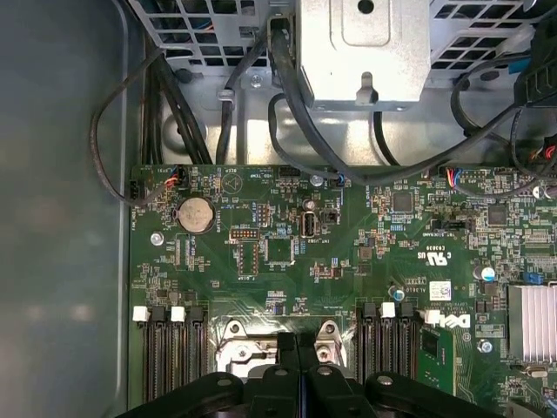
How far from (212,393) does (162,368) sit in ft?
0.386

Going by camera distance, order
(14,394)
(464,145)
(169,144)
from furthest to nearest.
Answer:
1. (169,144)
2. (464,145)
3. (14,394)

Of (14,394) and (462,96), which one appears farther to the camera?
(462,96)

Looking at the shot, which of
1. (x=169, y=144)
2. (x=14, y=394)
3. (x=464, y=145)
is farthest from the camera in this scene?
(x=169, y=144)

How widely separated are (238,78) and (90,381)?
0.184 meters

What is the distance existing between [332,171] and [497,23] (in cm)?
10.9

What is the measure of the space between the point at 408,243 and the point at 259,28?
145mm

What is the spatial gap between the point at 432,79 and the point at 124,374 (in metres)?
0.264

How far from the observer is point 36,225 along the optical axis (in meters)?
0.128

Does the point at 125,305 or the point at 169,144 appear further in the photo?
the point at 169,144

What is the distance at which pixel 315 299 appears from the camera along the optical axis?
203 mm

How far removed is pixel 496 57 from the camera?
0.646 feet

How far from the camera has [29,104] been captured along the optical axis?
124 millimetres

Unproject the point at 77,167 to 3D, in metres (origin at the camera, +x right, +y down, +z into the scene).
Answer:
(-0.090, -0.020, 0.155)

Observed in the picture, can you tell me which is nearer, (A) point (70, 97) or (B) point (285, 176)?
(A) point (70, 97)

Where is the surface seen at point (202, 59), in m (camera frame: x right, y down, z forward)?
(-0.044, -0.091, 0.205)

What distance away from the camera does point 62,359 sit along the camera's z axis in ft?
0.468

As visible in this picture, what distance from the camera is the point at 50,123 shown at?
13.6 centimetres

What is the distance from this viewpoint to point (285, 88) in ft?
0.457

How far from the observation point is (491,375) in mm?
203

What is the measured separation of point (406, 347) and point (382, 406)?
0.356 ft

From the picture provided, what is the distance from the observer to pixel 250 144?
0.221 m

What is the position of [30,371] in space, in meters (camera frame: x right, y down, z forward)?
(-0.089, 0.057, 0.124)
